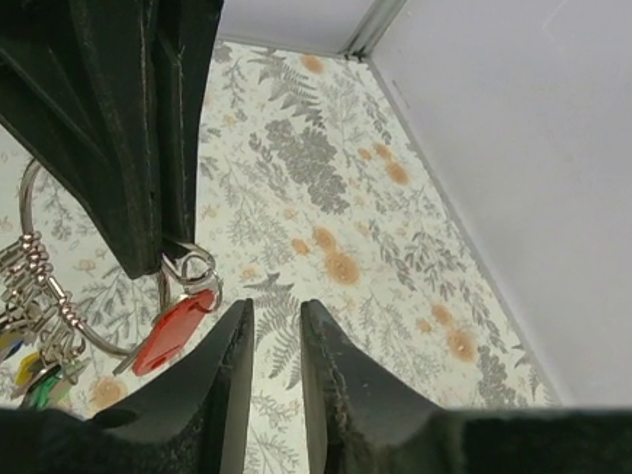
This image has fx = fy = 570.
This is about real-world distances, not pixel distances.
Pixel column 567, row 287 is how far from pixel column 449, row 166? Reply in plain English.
Approximately 245 mm.

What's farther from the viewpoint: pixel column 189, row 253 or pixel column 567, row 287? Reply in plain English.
Pixel column 567, row 287, by depth.

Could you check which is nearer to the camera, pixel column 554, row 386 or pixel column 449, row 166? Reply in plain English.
Pixel column 554, row 386 is nearer.

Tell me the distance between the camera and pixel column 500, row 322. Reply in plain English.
That's 748 mm.

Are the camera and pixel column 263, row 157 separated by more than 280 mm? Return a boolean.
True

